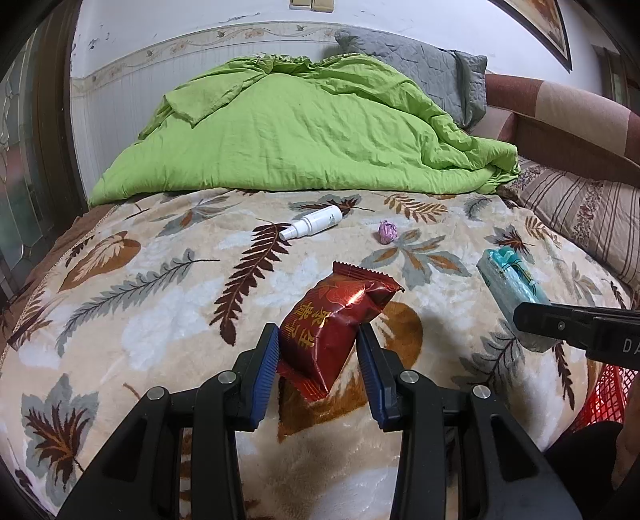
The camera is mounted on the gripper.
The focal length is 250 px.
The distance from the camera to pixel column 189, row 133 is 47.5cm.
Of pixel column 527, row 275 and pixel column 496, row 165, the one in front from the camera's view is pixel column 527, row 275.
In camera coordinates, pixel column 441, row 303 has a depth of 24.3cm.
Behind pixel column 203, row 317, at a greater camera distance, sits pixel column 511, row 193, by 35.4cm.
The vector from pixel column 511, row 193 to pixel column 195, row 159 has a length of 88.5cm.
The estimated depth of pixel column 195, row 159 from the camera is 47.1cm.
